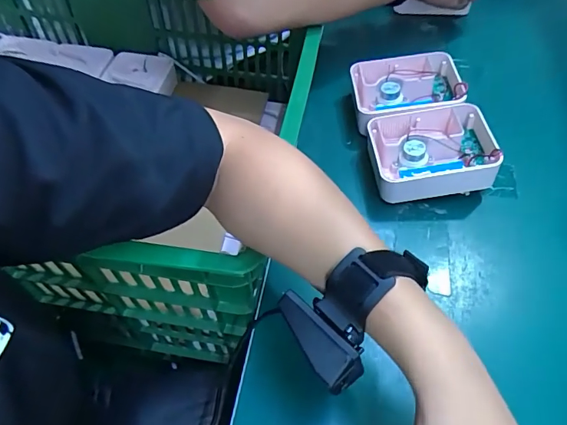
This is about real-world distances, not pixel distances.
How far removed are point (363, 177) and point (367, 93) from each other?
110 mm

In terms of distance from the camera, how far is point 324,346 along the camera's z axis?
0.27m

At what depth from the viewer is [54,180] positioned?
0.24m

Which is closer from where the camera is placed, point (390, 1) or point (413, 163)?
point (413, 163)

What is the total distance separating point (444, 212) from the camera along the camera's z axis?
0.46 m

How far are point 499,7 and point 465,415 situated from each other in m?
0.87

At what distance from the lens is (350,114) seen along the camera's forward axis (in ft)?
1.83

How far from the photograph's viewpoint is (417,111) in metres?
0.49

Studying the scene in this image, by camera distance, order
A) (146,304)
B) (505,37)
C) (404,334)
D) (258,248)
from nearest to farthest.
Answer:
(404,334) → (258,248) → (146,304) → (505,37)

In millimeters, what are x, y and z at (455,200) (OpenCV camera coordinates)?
(192, -13, 467)

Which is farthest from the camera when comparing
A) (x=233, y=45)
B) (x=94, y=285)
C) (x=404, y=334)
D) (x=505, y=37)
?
(x=505, y=37)

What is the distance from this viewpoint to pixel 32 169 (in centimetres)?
23.3

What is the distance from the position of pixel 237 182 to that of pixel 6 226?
0.14m

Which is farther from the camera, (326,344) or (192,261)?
(192,261)

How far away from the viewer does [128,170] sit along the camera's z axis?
0.26 metres

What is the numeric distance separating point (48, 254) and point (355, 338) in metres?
0.20

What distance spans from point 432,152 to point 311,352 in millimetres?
289

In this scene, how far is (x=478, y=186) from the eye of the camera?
44.7 centimetres

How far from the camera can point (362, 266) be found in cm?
26.4

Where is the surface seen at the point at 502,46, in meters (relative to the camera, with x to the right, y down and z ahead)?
(0.470, -0.355, 0.895)

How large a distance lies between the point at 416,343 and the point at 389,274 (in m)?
0.04

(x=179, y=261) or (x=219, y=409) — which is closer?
(x=179, y=261)

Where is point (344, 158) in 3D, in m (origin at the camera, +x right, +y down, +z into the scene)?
(0.075, -0.066, 0.521)
